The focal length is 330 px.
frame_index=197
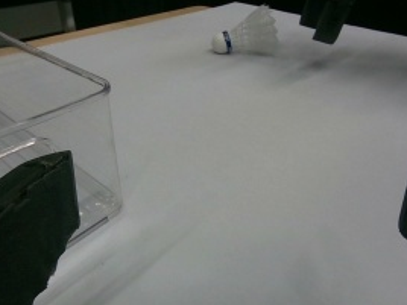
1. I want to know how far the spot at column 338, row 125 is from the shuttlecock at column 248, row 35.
0.208 meters
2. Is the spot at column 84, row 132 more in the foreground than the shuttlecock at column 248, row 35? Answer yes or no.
yes
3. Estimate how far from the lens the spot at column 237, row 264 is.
0.168 meters
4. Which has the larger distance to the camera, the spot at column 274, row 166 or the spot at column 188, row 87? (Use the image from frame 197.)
the spot at column 188, row 87
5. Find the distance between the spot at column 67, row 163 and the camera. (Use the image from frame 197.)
0.083 meters
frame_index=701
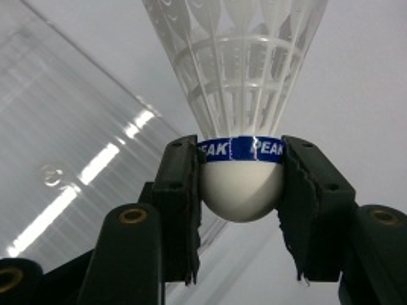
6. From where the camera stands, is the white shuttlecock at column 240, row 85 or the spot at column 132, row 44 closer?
the white shuttlecock at column 240, row 85
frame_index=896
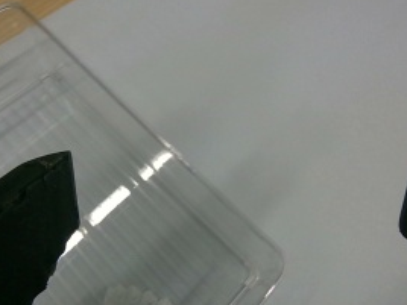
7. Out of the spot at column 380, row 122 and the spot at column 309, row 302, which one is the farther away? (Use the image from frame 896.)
the spot at column 380, row 122
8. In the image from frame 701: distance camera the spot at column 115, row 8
0.310 meters
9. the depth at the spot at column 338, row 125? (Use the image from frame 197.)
0.289 meters
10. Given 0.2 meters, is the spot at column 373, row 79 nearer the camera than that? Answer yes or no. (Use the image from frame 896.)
no
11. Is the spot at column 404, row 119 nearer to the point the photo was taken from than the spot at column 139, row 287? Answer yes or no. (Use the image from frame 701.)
no
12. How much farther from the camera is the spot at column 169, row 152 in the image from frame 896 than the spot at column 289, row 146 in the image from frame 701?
0.175 meters
